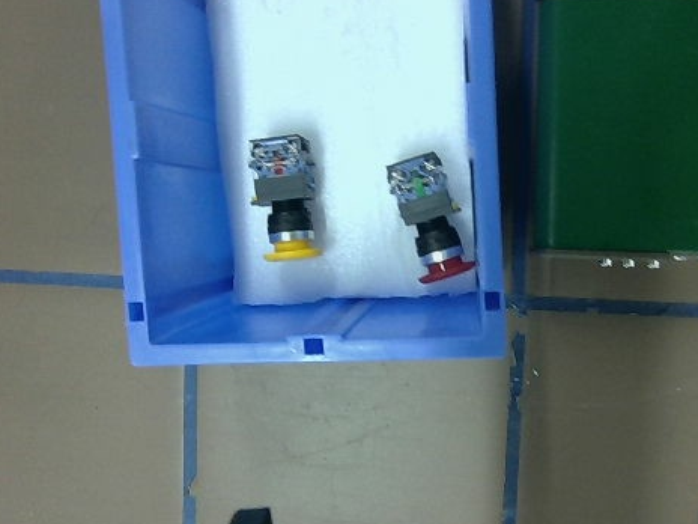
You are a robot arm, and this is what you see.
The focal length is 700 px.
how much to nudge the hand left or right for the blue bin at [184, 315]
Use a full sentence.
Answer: The off-center distance of the blue bin at [184, 315] from the gripper centerline is 158 mm left.
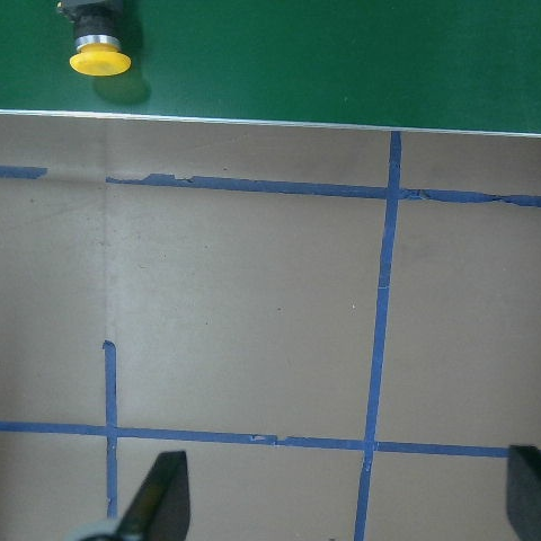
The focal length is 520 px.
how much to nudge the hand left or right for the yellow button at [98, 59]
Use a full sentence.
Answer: The off-center distance of the yellow button at [98, 59] from the gripper centerline is 149 mm left.
